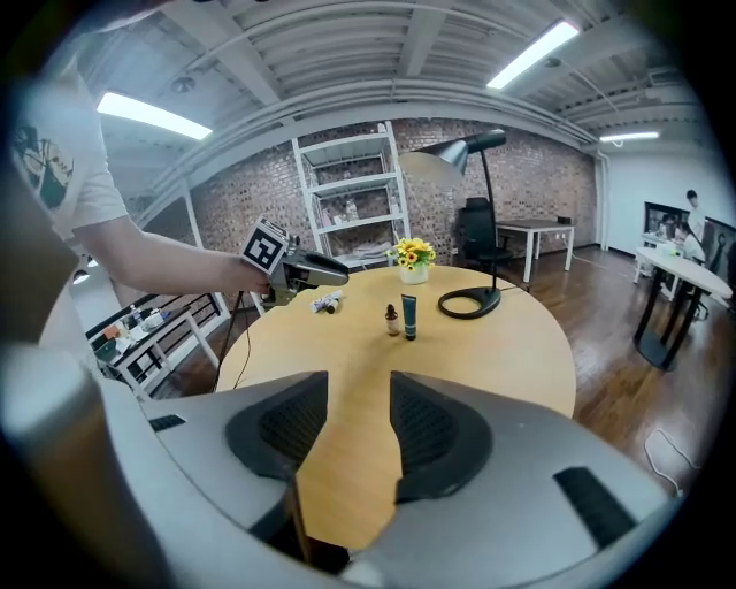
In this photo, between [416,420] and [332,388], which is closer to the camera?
[416,420]

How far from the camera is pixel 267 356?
0.429 meters

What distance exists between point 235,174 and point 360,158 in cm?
191.7

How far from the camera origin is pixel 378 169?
2068mm

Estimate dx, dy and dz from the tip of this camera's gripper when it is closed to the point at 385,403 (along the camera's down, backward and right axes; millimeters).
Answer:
(143, -152, 45)

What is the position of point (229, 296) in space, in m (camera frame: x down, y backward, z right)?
(0.171, -2.729, -2.467)

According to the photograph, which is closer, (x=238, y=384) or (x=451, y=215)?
(x=238, y=384)

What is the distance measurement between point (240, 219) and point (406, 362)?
9.870 ft

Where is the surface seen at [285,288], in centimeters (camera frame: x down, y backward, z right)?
(0.2, -28.6, -13.5)

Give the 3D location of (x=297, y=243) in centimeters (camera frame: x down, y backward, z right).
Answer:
(-8.7, -32.8, -13.2)

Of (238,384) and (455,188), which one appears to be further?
(455,188)

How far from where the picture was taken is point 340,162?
197.6 centimetres

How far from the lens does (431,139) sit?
1917 millimetres

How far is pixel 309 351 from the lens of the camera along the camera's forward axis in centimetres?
42.5

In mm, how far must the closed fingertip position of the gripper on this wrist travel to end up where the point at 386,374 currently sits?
246

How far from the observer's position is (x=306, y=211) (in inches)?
89.23

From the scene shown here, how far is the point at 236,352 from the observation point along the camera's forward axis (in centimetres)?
46.3

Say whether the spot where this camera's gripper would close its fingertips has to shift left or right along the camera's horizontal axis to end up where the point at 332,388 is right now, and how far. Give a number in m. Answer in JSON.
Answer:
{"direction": "left", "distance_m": 0.052}

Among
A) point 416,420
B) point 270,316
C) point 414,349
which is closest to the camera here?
point 416,420

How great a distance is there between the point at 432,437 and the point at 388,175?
1.929m

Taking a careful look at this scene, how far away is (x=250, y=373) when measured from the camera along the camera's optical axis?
14.54 inches

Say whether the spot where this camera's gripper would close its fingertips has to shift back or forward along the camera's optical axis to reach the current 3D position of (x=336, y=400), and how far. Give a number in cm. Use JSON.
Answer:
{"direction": "forward", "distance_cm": 17.2}

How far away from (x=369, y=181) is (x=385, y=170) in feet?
2.219

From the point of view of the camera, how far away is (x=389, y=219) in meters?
1.731

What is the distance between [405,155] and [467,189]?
8.614ft

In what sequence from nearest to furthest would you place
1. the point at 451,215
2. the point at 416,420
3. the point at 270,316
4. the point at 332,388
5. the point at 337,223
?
the point at 416,420
the point at 332,388
the point at 270,316
the point at 337,223
the point at 451,215

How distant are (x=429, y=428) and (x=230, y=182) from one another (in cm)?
332.0
